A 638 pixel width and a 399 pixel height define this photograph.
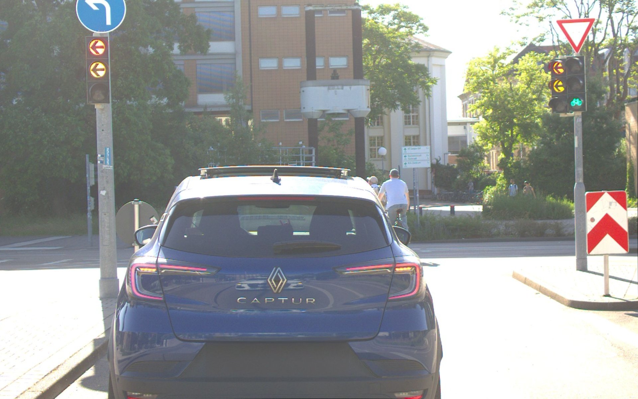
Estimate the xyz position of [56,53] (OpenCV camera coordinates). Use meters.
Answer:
(-11.50, -6.22, 50.28)

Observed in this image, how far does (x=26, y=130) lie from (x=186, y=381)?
1857 inches

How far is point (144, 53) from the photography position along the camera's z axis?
54462 mm

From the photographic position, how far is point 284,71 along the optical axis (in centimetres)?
7947

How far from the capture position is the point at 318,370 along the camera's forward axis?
5.78 meters

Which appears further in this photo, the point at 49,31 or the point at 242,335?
the point at 49,31

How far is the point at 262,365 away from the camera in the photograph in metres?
5.80

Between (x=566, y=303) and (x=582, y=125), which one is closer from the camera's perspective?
(x=566, y=303)

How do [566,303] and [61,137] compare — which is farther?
[61,137]

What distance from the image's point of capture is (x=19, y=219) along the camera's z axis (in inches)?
2108

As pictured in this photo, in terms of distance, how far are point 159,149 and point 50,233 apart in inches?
274

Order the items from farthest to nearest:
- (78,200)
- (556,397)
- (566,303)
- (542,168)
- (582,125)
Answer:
(542,168)
(78,200)
(582,125)
(566,303)
(556,397)

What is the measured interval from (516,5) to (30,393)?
209 ft

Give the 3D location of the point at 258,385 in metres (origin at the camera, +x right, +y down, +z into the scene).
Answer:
(-0.29, 0.94, 5.67)

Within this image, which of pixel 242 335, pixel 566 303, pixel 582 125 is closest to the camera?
pixel 242 335

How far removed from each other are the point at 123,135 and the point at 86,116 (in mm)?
1883

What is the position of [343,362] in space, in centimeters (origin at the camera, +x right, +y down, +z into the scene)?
(13, 83, 571)

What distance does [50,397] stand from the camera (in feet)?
24.8

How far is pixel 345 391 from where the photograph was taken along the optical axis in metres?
5.65

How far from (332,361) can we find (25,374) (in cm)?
360

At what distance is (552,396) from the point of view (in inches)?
322

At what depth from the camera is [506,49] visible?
71.9m

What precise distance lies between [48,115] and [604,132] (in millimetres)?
25367
